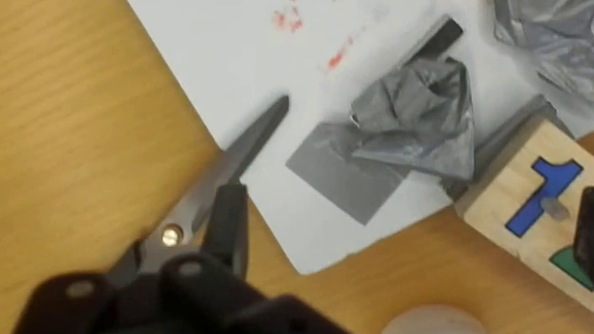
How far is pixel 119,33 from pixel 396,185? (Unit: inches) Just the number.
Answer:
5.5
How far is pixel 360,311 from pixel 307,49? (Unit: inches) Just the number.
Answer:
5.3
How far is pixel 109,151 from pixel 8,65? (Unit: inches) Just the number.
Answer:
2.2
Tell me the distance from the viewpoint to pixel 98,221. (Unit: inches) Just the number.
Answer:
11.5
